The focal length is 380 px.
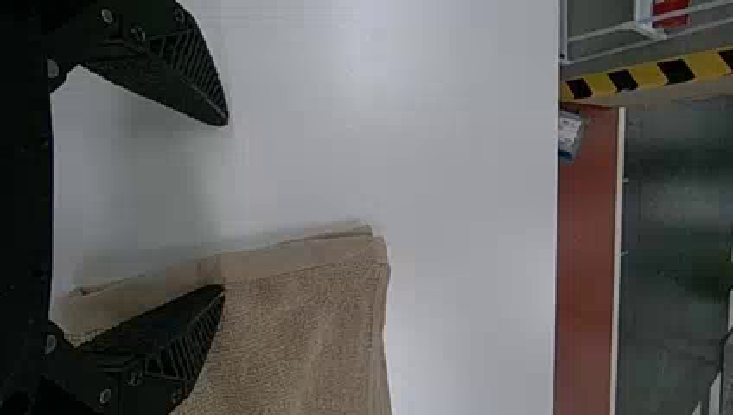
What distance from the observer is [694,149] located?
140.73 inches

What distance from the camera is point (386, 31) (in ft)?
0.804

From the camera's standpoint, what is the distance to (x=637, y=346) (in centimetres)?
292.5

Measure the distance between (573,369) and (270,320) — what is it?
266.5 cm

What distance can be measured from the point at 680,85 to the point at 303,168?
6.649 ft

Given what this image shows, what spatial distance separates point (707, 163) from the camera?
3.887 m

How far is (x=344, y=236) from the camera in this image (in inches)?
9.41

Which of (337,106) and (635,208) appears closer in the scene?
(337,106)

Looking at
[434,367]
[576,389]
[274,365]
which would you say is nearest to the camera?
[274,365]

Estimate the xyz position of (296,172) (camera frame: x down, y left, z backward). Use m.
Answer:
(-0.020, 0.041, -0.216)

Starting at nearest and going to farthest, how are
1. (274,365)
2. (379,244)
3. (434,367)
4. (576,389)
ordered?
1. (274,365)
2. (379,244)
3. (434,367)
4. (576,389)

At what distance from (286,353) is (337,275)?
0.172ft

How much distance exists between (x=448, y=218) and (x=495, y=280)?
8.8cm

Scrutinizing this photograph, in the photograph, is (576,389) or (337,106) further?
(576,389)

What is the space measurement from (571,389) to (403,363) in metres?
2.587

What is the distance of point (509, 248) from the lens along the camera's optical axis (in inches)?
13.65

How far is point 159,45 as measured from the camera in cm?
13.5

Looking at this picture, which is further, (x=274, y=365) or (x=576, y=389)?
(x=576, y=389)

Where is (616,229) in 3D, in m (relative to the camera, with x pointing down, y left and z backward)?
(0.159, -1.706, -2.539)

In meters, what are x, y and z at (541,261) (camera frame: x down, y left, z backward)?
(0.057, -0.179, -0.380)

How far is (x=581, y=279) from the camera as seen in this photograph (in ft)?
7.472

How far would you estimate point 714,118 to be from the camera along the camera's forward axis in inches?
155.18

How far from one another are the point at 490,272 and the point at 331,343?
0.171 meters
